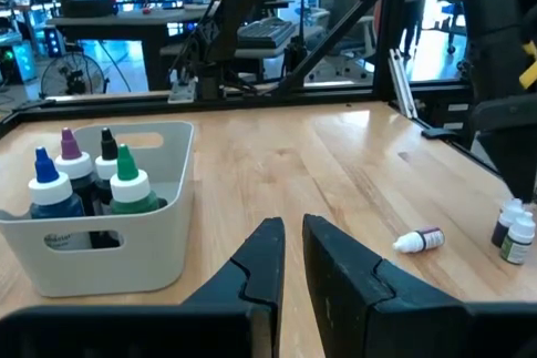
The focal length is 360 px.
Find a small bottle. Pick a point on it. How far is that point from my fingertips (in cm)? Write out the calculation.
Where the fingertips would meet: at (289, 225), depth: about 11.0 cm
Small bottle: at (424, 239), depth: about 32.1 cm
Forward = object depth - fingertip depth = 32.1 - 11.0 = 21.1 cm
Right of the fingertips: about 14.1 cm
Down from the fingertips: about 5.1 cm
Total distance = sqrt(forward^2 + right^2 + down^2) = sqrt(21.1^2 + 14.1^2 + 5.1^2) = 25.9 cm
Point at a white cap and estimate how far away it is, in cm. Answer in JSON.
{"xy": [52, 192], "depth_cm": 25.6}
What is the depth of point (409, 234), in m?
0.330
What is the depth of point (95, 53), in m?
3.460
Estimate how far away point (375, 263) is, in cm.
7.3
